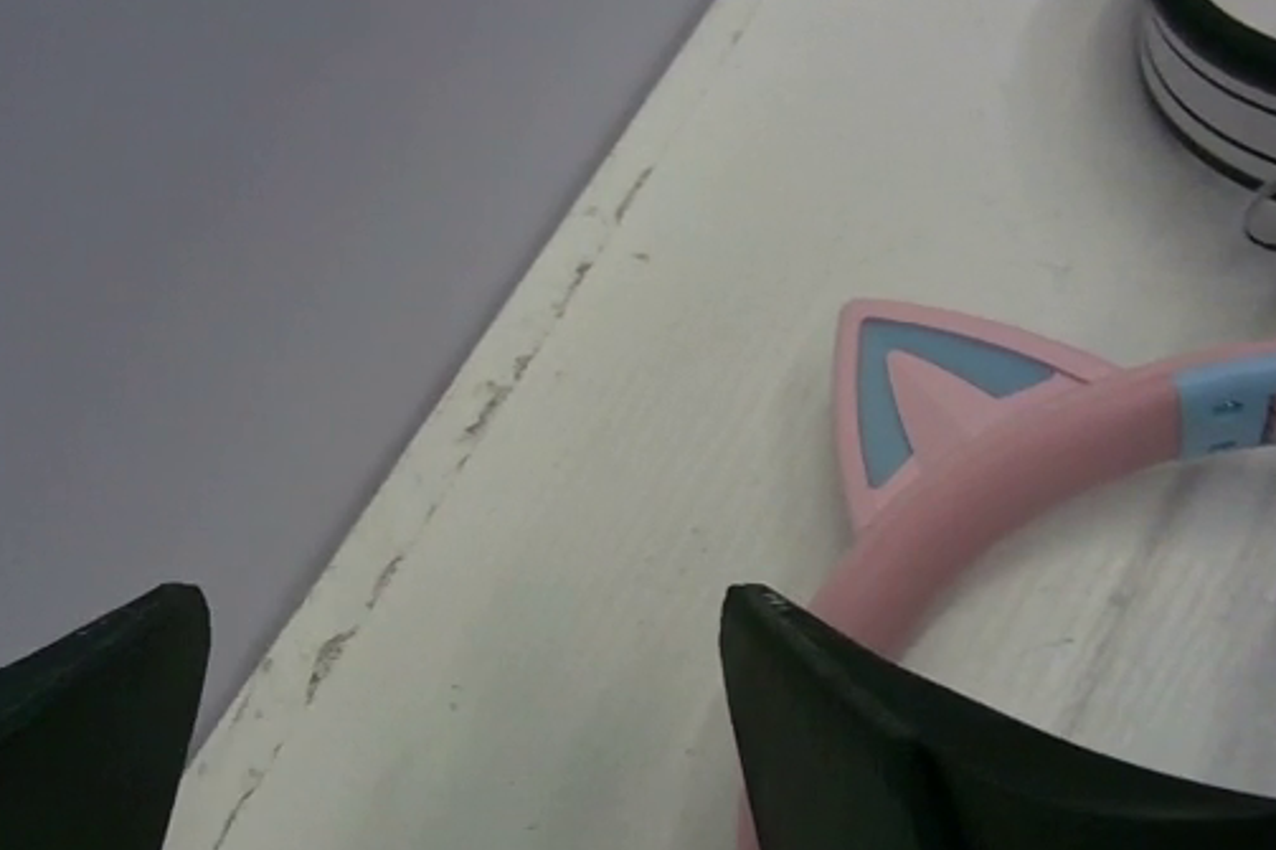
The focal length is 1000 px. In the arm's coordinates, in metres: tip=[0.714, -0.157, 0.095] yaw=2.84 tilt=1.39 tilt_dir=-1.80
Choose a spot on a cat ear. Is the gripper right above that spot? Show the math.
Cat ear: pixel (929, 376)
Where the gripper would land: (607, 728)
Offset right in the picture ≈ 0.076 m
Offset up in the picture ≈ 0.058 m
Picture right, in the arm's axes = (cos(yaw), sin(yaw)) = (cos(2.84), sin(2.84)) = (-0.955, 0.297)
Picture up, in the arm's axes = (-sin(yaw), cos(yaw)) = (-0.297, -0.955)
Move = offset right * picture right + offset up * picture up = 0.076 * (-0.955, 0.297) + 0.058 * (-0.297, -0.955) = (-0.090, -0.033) m
Goal = tip + move = (0.714, -0.157) + (-0.090, -0.033) = (0.624, -0.190) m
Distance to move = sqrt((-0.090)^2 + (-0.033)^2) = 0.096 m
Lined up (within 0.02 m)? 0.096 >= 0.02, so no
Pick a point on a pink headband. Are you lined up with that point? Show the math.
Pink headband: pixel (975, 422)
Where the gripper would land: (607, 728)
Offset right in the picture ≈ 0.082 m
Offset up in the picture ≈ 0.045 m
Picture right, in the arm's axes = (cos(yaw), sin(yaw)) = (cos(2.84), sin(2.84)) = (-0.955, 0.297)
Picture up, in the arm's axes = (-sin(yaw), cos(yaw)) = (-0.297, -0.955)
Move = offset right * picture right + offset up * picture up = 0.082 * (-0.955, 0.297) + 0.045 * (-0.297, -0.955) = (-0.092, -0.019) m
Goal = tip + move = (0.714, -0.157) + (-0.092, -0.019) = (0.622, -0.176) m
Distance to move = sqrt((-0.092)^2 + (-0.019)^2) = 0.094 m
Lined up (within 0.02 m)? 0.094 >= 0.02, so no
